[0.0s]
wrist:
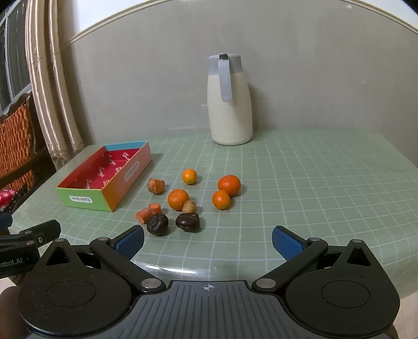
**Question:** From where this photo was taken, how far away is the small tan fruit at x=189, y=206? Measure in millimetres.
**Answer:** 322 mm

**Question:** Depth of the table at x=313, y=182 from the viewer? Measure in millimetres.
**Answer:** 365 mm

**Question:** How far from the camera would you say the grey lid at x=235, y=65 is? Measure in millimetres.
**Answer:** 447 mm

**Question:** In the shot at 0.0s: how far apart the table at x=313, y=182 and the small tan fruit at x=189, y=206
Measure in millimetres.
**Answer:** 257 mm

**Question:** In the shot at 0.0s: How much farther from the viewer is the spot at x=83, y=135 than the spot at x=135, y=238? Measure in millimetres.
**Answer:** 683 mm

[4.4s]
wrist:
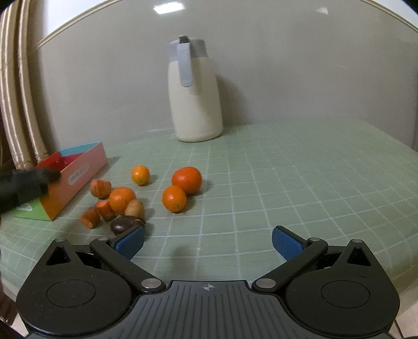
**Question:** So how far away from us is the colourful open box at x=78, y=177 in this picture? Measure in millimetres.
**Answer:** 325 mm

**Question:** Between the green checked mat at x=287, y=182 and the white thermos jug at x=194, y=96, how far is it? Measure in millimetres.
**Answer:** 284 mm

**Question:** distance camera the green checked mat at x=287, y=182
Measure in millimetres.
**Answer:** 266 mm

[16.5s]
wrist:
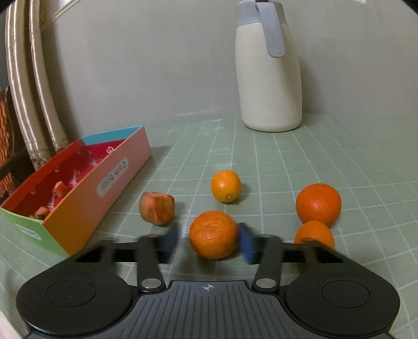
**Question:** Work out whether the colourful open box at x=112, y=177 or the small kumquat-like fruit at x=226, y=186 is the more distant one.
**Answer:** the colourful open box

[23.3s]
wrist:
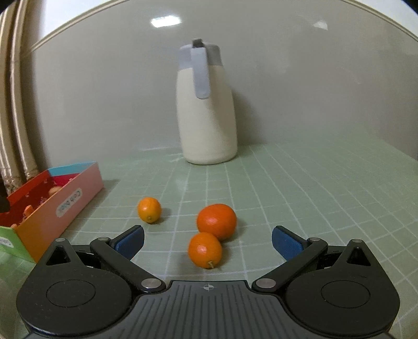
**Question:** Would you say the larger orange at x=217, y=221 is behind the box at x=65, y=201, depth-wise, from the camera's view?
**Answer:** no

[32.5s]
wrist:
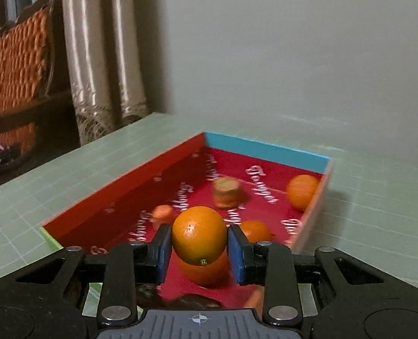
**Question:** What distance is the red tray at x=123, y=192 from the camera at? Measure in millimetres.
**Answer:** 267 mm

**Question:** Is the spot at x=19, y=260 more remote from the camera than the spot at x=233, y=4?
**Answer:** no

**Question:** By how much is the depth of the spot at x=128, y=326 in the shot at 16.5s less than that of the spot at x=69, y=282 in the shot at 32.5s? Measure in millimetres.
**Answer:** 31 mm

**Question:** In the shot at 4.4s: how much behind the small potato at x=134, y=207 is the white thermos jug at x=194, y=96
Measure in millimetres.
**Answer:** 193 mm

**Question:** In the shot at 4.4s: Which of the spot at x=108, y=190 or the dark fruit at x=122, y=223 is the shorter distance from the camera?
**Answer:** the dark fruit at x=122, y=223

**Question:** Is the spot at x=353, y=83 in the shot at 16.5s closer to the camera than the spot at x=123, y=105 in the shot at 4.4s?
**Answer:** yes

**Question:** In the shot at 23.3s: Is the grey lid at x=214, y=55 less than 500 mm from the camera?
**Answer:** yes

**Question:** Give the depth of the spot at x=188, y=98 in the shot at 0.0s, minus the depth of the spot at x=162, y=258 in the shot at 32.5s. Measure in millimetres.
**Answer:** 554 mm

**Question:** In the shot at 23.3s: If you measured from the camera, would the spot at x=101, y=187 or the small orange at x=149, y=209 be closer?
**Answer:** the small orange at x=149, y=209

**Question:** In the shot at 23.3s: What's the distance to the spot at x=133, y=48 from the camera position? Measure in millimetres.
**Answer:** 441 mm

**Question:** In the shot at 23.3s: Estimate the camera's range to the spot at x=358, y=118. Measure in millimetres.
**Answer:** 485 mm

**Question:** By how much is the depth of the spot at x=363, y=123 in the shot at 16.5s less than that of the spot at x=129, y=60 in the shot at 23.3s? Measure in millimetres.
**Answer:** 115 mm

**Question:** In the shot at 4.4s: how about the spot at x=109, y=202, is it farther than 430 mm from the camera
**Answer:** no

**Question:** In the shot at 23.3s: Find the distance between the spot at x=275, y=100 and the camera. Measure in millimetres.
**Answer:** 490 mm

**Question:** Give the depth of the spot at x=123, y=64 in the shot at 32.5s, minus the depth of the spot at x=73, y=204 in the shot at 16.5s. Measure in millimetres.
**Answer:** 431 mm

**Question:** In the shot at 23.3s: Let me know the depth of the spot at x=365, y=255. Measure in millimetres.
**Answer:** 61 mm

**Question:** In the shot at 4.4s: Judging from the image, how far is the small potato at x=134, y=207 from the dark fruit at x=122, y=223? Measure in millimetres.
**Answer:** 35 mm

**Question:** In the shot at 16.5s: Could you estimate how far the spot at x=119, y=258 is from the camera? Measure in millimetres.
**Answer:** 80 mm

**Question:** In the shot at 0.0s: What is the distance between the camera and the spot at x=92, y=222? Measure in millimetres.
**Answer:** 338 mm

